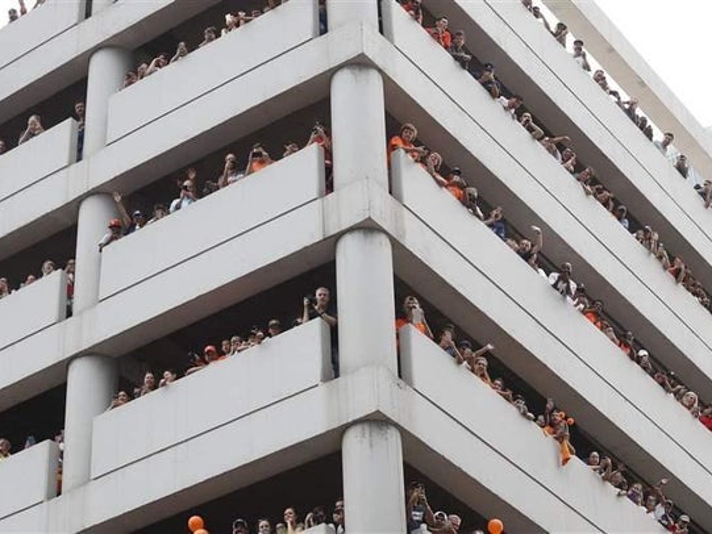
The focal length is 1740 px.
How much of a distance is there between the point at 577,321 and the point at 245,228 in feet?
23.8

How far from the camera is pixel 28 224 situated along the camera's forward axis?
105ft

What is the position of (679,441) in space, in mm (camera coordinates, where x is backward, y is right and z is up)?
(-34147, 6366, -3429)

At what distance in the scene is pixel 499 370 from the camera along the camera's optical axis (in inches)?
1227

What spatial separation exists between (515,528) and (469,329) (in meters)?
3.56

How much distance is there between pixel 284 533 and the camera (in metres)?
24.9

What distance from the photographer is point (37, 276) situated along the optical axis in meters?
34.4

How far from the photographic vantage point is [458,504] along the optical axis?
27881 mm

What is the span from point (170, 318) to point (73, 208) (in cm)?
421

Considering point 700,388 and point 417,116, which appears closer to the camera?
point 417,116

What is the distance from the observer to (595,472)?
99.2 ft

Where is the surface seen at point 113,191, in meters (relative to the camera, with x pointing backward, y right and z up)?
(-31.18, -4.34, 1.36)

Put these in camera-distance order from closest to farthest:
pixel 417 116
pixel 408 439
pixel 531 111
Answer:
1. pixel 408 439
2. pixel 417 116
3. pixel 531 111

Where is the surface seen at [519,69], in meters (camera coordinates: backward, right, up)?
(-34.82, 3.27, 3.97)

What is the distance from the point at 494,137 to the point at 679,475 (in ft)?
24.9

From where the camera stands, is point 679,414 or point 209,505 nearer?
point 209,505

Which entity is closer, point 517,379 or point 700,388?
point 517,379

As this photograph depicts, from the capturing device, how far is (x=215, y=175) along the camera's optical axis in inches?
1253

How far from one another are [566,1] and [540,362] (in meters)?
11.5

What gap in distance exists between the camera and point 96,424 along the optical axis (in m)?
27.9

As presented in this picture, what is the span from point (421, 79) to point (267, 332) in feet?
16.7

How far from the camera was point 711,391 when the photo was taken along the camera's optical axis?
37.2 meters

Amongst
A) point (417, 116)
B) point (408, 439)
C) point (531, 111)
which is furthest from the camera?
point (531, 111)
